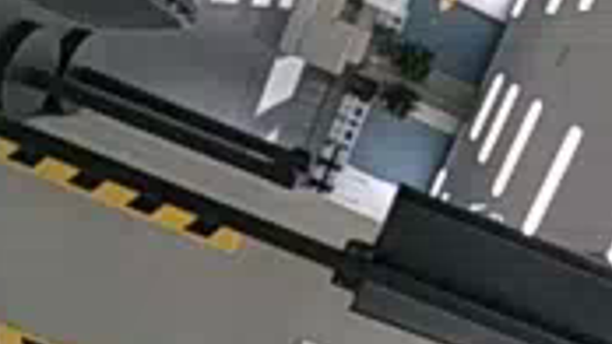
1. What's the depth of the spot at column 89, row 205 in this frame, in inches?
I'd say 98.7 in.
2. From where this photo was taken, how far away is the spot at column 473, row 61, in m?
It's about 11.378 m away.
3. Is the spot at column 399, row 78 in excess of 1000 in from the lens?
No
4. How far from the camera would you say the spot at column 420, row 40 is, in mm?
About 11433 mm.
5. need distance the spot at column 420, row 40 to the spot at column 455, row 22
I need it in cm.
About 58.3 cm.
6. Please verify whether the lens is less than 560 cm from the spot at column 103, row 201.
Yes
